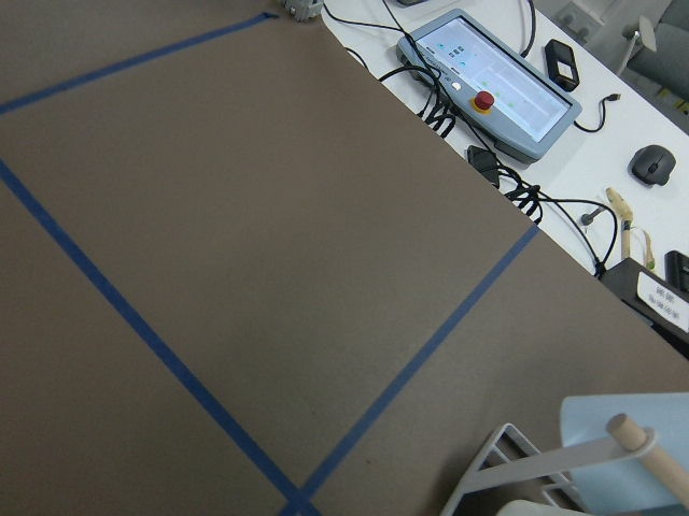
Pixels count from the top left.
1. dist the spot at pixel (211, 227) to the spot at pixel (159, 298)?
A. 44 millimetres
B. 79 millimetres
B. 79 millimetres
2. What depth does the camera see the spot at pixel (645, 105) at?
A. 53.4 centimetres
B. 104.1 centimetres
B. 104.1 centimetres
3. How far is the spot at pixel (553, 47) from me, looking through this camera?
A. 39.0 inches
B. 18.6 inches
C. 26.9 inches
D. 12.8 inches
A. 39.0 inches
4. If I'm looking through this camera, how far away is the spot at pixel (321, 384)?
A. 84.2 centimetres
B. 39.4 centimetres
B. 39.4 centimetres
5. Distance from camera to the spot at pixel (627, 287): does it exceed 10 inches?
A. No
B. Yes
B. Yes
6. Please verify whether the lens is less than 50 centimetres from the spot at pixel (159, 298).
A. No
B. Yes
B. Yes
